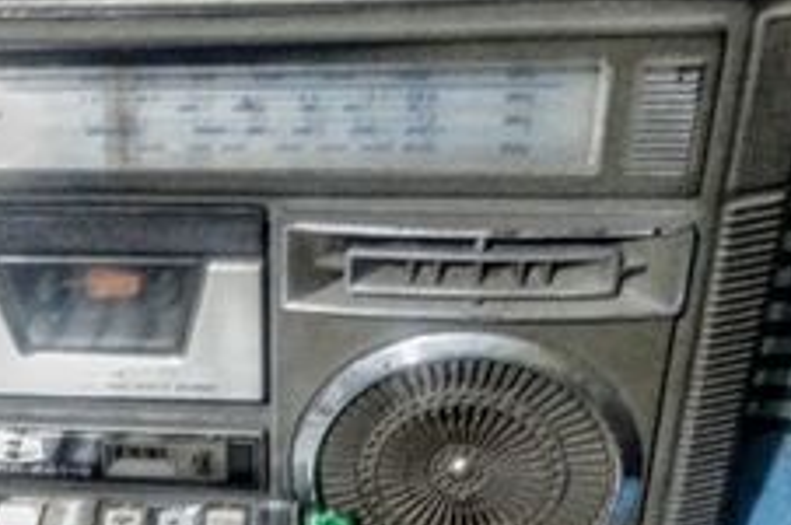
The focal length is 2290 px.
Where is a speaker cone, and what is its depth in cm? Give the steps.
Location: (470, 460)
Edges: (295, 442), (635, 477)
Apparent span = √((635 − 295)² + (477 − 442)²) = 342 px
Physical span ≈ 11.4 cm
Distance = focal length × physical span ÷ apparent span = 2290 × 11.4 ÷ 342 = 76.3 cm
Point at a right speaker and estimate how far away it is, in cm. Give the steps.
Location: (523, 397)
Edges: (274, 365), (736, 421)
Apparent span = √((736 − 274)² + (421 − 365)²) = 465 px
Physical span ≈ 15.1 cm
Distance = focal length × physical span ÷ apparent span = 2290 × 15.1 ÷ 465 = 74.4 cm
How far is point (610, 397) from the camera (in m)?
0.738
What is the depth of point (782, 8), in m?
0.671
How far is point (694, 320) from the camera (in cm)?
72.3
